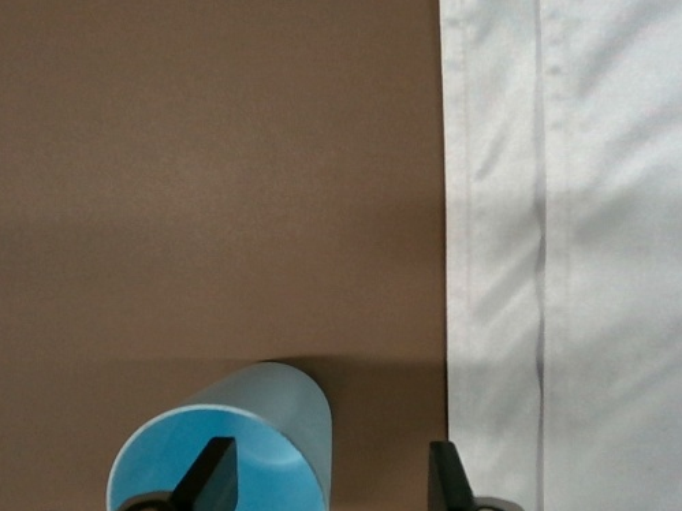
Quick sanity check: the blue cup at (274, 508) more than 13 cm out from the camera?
yes

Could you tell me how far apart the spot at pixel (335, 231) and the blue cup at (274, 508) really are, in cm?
Just about 12.4 cm.

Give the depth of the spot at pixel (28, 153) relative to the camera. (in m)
0.254 m from the camera.

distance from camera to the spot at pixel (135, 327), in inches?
10.1 in.

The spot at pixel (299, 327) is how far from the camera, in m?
It's roughly 0.248 m from the lens.

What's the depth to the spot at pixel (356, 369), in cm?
It's roughly 24.7 cm from the lens.

